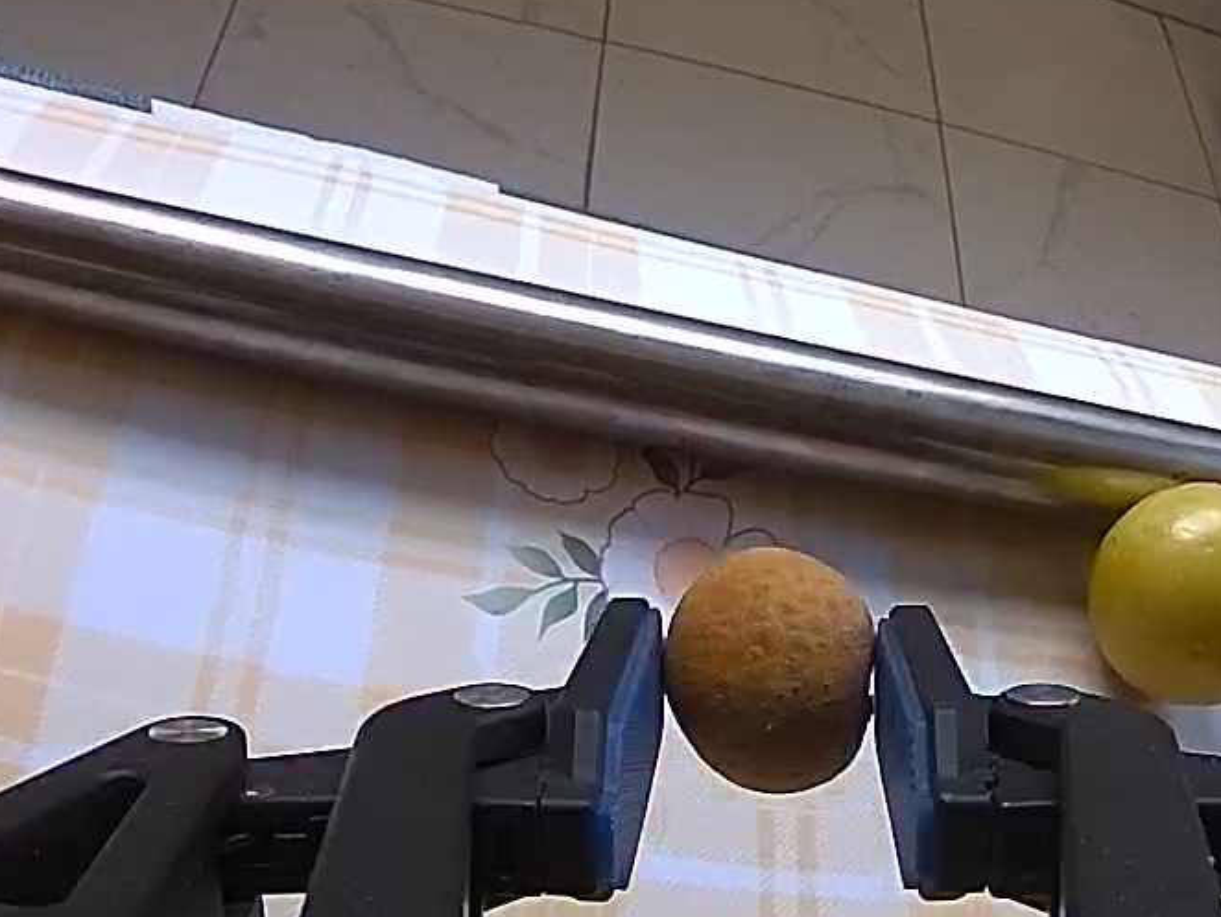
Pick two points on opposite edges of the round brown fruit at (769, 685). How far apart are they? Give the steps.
Physical size ≈ 2.6 cm
Opposite edges: (769, 547), (769, 794)
Apparent size = 794 − 547 = 247 px
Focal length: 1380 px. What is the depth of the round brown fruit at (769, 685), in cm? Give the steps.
Depth = focal length × physical size ÷ apparent size = 1380 × 2.6 ÷ 247 = 14.5 cm
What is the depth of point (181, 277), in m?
0.25
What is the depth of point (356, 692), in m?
0.23
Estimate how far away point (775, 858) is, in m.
0.24
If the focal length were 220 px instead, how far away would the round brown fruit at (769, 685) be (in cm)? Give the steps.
Depth = focal length × physical size ÷ apparent size = 220 × 2.6 ÷ 247 = 2.3 cm
